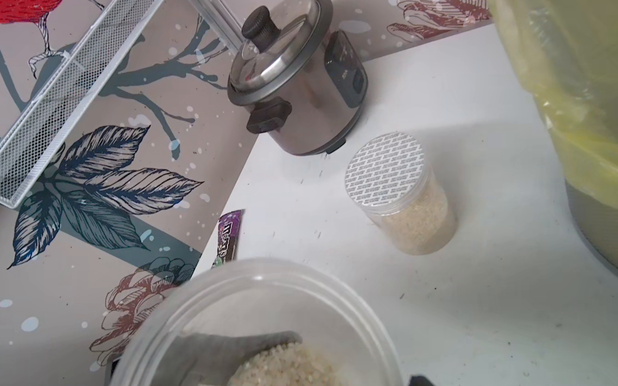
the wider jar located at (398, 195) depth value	11.9 inches.
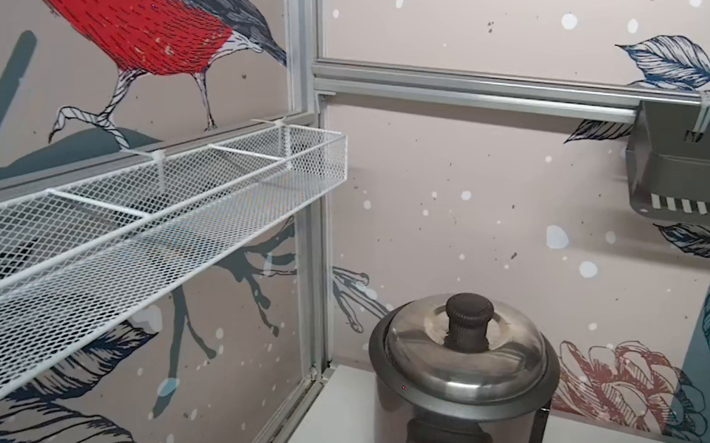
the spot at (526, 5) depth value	22.2 inches.
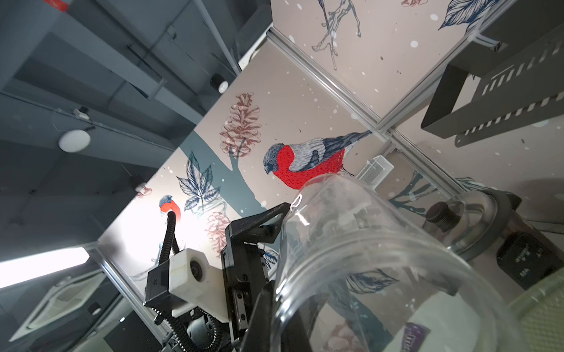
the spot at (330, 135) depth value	32.4 inches.
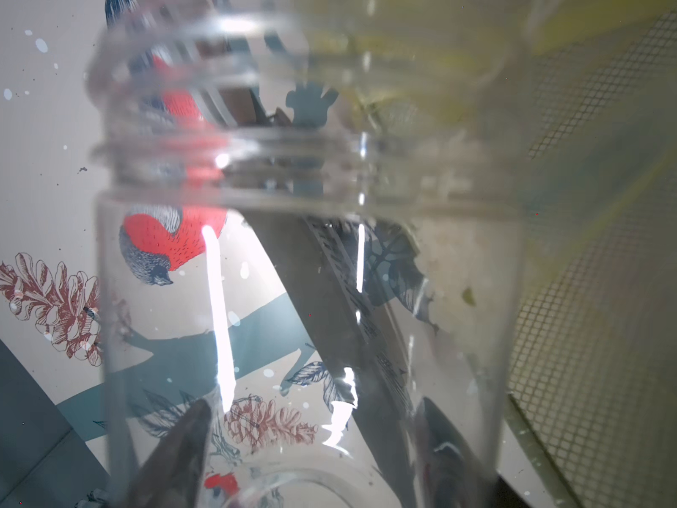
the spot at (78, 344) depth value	17.8 inches.
